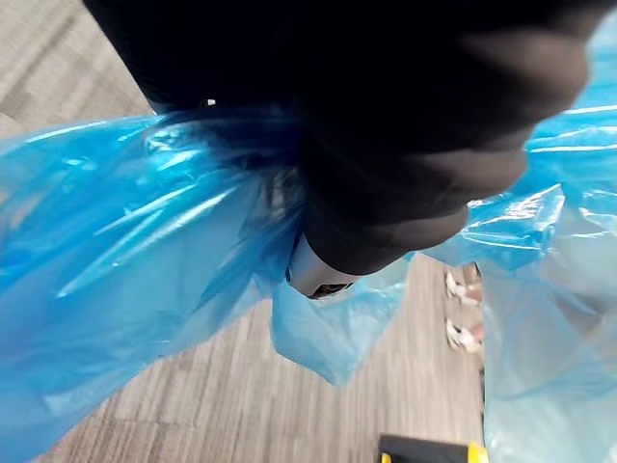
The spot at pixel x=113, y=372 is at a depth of 9.8 cm.
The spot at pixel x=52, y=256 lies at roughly 7.7 cm from the camera.
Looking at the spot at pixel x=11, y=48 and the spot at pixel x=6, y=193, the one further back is the spot at pixel x=11, y=48.
